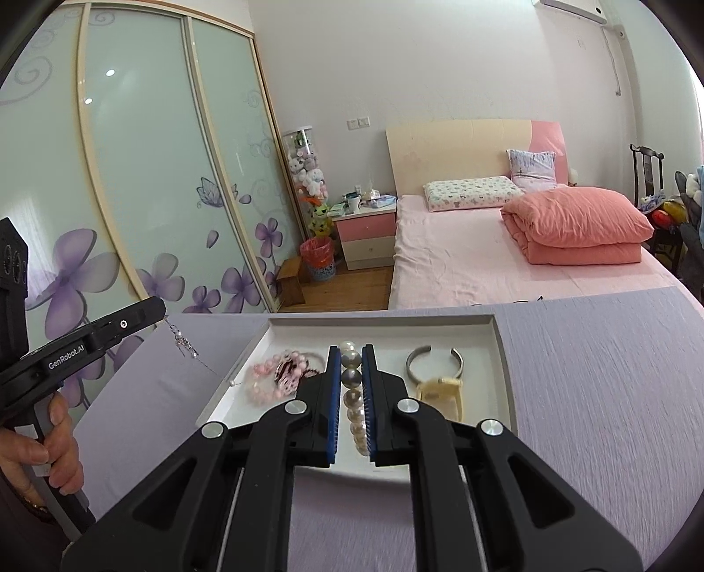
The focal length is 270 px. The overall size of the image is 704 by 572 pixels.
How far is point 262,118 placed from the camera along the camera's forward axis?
5.788 ft

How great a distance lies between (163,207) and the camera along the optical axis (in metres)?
1.006

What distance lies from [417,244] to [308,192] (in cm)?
110.9

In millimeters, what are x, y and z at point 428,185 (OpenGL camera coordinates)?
(548, 709, -1789)

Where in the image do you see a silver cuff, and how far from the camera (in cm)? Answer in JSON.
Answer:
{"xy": [433, 362], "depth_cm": 30.0}

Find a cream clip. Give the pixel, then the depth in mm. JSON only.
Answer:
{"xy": [444, 389], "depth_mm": 235}

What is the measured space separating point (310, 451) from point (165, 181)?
139.4 centimetres

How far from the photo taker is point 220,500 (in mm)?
48

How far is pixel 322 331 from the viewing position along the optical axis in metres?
0.378

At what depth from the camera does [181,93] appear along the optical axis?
3.255 ft

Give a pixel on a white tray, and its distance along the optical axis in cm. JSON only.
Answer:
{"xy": [498, 351], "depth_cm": 26.5}

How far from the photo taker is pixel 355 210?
1.927 metres

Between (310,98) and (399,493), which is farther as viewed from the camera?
(310,98)

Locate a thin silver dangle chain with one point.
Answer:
(185, 345)

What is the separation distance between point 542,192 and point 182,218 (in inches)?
68.70

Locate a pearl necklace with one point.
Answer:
[353,395]

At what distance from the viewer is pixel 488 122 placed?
1.573 meters

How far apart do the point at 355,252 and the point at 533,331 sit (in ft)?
5.872

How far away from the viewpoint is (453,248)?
3.882ft

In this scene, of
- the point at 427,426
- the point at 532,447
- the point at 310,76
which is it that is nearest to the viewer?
the point at 427,426

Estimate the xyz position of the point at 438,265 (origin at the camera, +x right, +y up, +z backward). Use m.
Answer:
(0.361, 0.081, -1.078)

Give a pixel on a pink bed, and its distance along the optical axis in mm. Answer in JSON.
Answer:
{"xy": [483, 259], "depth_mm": 1043}

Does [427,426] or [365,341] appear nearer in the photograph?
[427,426]
